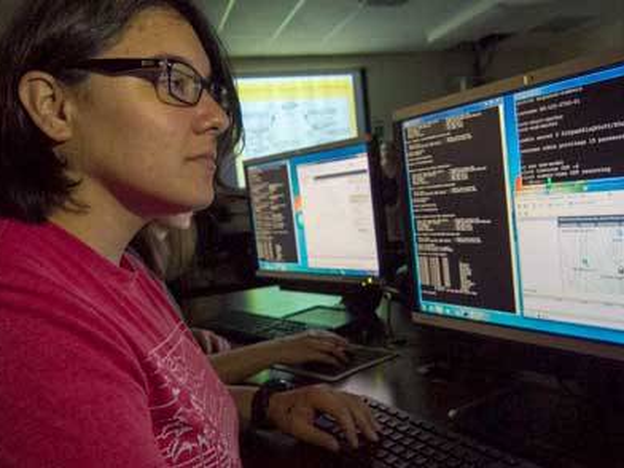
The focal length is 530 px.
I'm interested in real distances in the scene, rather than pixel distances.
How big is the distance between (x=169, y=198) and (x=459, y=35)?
210 inches

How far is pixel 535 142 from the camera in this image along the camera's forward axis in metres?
0.69

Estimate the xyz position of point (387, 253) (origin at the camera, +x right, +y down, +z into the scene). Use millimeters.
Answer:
(172, 45, 1195)

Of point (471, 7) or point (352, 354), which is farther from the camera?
point (471, 7)

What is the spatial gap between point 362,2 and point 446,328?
3.96 meters

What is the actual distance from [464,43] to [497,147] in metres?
6.01

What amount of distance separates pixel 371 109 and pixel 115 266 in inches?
227

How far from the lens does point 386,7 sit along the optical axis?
14.5ft

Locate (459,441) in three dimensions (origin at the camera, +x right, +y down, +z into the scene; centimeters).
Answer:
(18, 25, 64)

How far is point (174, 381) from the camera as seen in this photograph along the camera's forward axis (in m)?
0.57

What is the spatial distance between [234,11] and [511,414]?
13.5ft

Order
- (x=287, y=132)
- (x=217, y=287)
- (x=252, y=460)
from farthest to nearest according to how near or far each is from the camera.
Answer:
(x=287, y=132), (x=217, y=287), (x=252, y=460)

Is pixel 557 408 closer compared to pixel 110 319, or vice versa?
pixel 110 319

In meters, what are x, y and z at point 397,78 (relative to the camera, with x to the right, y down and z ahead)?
(1.00, -1.82, 6.17)

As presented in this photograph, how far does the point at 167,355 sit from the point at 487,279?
479 millimetres

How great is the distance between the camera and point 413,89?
6.26 m

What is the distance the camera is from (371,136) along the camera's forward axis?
3.77 feet

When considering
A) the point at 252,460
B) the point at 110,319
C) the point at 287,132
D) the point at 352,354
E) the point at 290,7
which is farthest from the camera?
the point at 287,132

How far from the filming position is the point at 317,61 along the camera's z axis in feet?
19.1

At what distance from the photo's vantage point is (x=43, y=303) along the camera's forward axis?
43cm

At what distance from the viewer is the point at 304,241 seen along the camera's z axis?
1.40m

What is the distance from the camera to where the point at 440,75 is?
6.36 metres

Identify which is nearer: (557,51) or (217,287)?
(217,287)
